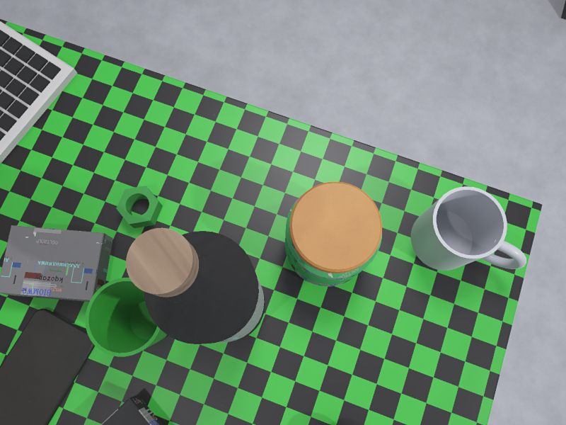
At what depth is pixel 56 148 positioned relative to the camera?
1.826ft

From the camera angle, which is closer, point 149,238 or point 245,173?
point 149,238

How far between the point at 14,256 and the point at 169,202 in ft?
0.528

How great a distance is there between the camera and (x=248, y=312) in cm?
32.9

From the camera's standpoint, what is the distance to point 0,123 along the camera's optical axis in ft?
1.789

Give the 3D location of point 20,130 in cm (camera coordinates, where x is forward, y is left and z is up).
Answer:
(54.9, 29.0, 9.0)

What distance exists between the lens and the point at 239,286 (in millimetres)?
313

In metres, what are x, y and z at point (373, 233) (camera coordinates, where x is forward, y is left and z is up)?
(0.432, -0.079, -0.018)

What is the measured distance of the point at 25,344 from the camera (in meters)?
0.497

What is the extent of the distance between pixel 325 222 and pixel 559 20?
1356 millimetres

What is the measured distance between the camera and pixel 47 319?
503mm

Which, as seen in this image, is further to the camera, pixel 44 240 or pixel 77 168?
pixel 77 168

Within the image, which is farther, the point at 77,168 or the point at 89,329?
the point at 77,168

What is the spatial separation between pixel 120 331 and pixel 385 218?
0.294 metres

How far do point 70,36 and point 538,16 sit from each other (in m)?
1.330

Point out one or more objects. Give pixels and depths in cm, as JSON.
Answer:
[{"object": "nut", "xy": [131, 199], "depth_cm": 52.9}, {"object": "box", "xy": [54, 263], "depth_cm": 49.5}, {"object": "jar", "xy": [332, 233], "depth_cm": 43.2}, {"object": "cup", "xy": [121, 319], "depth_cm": 48.7}]

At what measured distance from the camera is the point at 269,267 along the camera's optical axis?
525 mm

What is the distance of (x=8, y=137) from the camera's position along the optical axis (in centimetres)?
54.5
